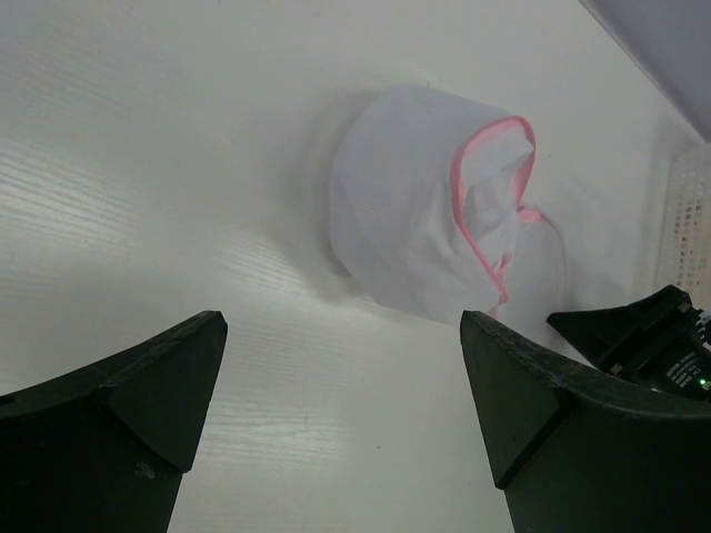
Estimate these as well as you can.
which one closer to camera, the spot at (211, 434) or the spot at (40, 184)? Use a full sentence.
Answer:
From the camera's viewpoint, the closer of the spot at (211, 434) and the spot at (40, 184) is the spot at (40, 184).
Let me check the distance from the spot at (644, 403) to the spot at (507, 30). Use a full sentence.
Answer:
The spot at (644, 403) and the spot at (507, 30) are 0.464 m apart.
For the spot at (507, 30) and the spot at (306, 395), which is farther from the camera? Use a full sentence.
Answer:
Of the spot at (507, 30) and the spot at (306, 395), the one farther from the camera is the spot at (507, 30).
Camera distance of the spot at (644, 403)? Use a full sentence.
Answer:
In this image, the depth of the spot at (644, 403) is roughly 0.070 m.
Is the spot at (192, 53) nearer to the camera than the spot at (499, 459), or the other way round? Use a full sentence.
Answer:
Of the spot at (499, 459) and the spot at (192, 53), the lower depth value goes to the spot at (499, 459).
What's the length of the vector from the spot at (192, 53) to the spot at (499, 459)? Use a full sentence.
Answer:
The segment joining the spot at (192, 53) and the spot at (499, 459) has a length of 0.291 m.
